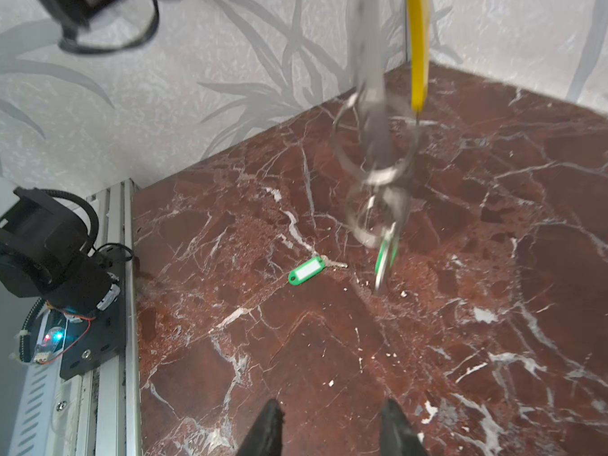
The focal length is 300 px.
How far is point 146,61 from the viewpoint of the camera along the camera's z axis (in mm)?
595

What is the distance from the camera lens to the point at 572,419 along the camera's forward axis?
0.208m

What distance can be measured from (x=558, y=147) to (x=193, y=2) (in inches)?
25.18

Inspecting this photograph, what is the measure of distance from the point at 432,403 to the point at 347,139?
1.410 ft

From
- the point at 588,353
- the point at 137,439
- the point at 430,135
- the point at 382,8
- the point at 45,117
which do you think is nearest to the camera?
the point at 588,353

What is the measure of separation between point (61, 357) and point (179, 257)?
171 millimetres

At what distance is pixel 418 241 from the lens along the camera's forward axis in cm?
36.0

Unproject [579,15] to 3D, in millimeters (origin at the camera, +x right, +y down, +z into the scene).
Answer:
(419, -301, 438)

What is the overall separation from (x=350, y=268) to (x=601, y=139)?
15.21 inches

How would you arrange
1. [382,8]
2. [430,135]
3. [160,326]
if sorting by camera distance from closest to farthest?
[160,326] < [430,135] < [382,8]

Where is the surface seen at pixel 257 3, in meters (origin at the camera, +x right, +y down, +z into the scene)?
(-0.086, -0.406, 0.611)

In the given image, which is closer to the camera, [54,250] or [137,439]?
[137,439]

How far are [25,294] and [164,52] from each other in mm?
449

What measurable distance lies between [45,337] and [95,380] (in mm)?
114

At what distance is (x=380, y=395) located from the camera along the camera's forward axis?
0.847 feet

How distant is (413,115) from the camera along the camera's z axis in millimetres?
546

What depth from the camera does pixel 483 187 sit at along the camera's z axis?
389mm

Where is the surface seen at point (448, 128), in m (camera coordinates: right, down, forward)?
(0.245, -0.157, 0.501)

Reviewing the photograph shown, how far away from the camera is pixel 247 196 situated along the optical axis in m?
0.520

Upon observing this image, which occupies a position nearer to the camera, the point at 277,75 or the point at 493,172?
the point at 493,172

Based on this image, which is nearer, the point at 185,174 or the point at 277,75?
the point at 185,174

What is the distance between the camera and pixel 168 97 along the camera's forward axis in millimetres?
638

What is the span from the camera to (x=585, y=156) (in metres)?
0.376
